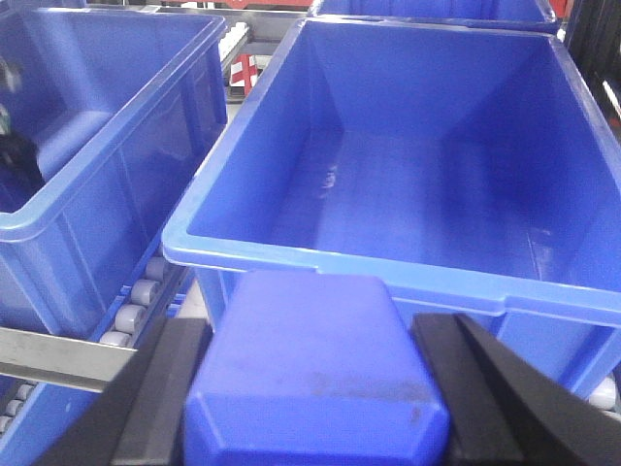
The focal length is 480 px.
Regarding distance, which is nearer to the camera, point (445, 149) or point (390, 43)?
point (390, 43)

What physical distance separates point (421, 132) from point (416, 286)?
0.483 meters

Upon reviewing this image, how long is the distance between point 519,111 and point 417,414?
0.690 m

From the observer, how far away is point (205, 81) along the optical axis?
0.674 metres

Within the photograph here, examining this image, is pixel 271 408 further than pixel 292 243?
No

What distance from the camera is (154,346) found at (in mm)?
94

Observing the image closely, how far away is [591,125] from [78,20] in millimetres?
708

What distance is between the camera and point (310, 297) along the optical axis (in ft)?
0.342

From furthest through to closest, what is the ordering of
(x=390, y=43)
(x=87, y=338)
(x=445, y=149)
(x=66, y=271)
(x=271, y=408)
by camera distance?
(x=445, y=149), (x=390, y=43), (x=87, y=338), (x=66, y=271), (x=271, y=408)

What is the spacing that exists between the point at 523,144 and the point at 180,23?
51.6 cm

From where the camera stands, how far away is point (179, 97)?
1.971 ft

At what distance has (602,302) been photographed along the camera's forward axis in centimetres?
29.7

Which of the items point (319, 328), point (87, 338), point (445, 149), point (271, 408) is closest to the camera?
point (271, 408)

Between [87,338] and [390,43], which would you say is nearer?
[87,338]

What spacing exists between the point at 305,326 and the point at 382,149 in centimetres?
65.5

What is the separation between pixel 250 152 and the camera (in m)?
0.481

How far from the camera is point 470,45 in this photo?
2.159 feet

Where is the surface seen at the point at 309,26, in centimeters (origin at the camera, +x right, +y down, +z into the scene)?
(-0.4, -26.7, 67.7)

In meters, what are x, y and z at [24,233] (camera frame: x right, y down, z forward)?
(-0.214, 0.012, 0.362)

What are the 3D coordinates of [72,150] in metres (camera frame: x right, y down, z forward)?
(-0.364, -0.100, 0.735)

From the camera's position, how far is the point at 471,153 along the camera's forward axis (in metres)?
0.718

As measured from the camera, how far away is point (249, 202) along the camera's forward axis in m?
0.492
